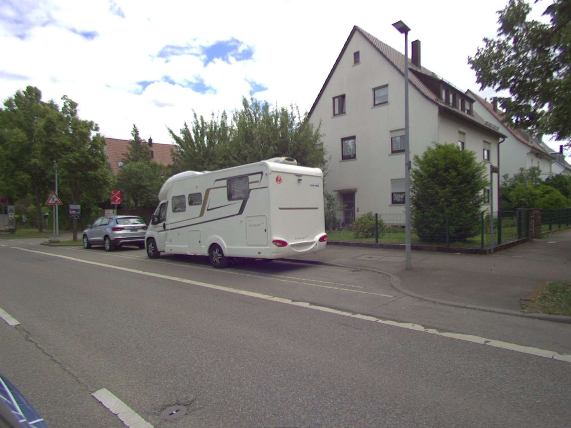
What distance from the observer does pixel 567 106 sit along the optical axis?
5.86m

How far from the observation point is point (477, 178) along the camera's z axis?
12.1m

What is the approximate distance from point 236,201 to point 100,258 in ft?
24.0

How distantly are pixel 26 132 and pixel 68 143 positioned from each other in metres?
15.4

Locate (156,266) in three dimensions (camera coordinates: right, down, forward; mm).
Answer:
(-3991, 1578, 11114)

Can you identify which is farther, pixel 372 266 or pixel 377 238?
pixel 377 238

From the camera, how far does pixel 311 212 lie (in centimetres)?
994

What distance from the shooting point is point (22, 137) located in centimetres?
2850

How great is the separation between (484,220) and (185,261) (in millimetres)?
10281

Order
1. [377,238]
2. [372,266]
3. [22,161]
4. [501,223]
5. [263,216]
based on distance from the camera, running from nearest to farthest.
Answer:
[263,216], [372,266], [501,223], [377,238], [22,161]

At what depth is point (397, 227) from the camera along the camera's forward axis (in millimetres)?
18175

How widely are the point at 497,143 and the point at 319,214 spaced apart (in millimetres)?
21352

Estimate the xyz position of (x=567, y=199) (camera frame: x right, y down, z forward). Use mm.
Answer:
(21808, -1105, 27283)

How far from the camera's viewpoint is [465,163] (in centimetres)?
1206

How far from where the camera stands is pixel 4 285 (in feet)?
26.9

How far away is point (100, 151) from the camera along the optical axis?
828 inches

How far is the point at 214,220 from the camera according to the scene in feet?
33.6

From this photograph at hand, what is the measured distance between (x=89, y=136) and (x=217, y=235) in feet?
48.6

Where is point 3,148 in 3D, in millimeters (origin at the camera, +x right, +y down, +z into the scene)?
(-23848, -5355, 30375)

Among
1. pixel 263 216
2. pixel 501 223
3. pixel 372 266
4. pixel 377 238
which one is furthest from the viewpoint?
pixel 377 238

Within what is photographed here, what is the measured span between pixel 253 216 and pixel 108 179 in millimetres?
15308

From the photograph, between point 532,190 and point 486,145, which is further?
point 532,190

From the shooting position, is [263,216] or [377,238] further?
[377,238]
